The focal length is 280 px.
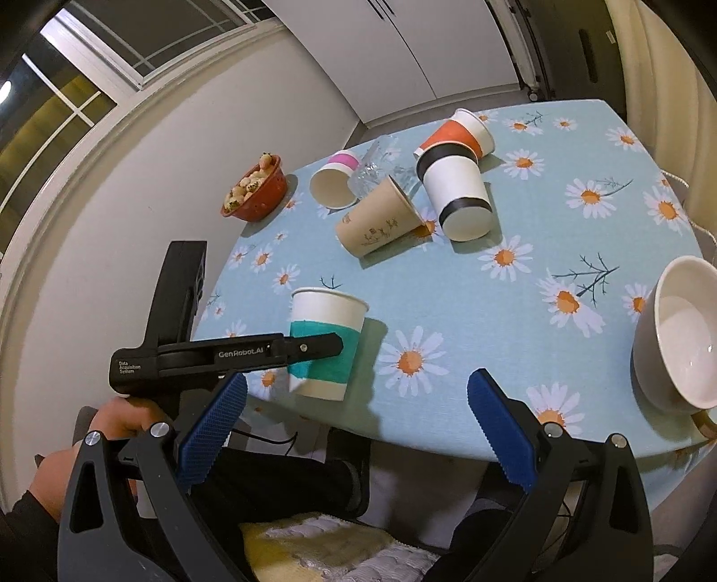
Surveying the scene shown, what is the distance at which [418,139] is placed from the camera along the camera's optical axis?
0.41 meters

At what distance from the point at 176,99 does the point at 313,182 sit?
78.8 cm

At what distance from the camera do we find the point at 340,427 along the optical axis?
24.4 centimetres

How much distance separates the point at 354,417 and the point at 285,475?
0.32 meters

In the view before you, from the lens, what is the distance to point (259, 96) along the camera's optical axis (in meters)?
0.90

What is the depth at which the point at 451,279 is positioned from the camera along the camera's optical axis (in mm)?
255

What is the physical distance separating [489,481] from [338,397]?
42.7 cm

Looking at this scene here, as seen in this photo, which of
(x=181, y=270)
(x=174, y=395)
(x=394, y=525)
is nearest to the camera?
(x=174, y=395)

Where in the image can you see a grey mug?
[672, 331]

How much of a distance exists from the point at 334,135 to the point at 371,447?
57.83 inches

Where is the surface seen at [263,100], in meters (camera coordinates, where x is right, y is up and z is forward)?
(-0.401, 0.859, 0.927)

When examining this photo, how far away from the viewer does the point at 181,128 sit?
2.155ft

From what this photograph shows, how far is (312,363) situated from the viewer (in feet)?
0.71

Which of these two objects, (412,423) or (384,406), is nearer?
(412,423)

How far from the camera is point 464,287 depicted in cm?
24.4

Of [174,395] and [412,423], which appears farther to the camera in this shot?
[412,423]

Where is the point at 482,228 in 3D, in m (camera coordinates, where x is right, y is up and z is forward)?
(0.126, 0.067, 0.245)

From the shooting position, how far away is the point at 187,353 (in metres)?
0.14
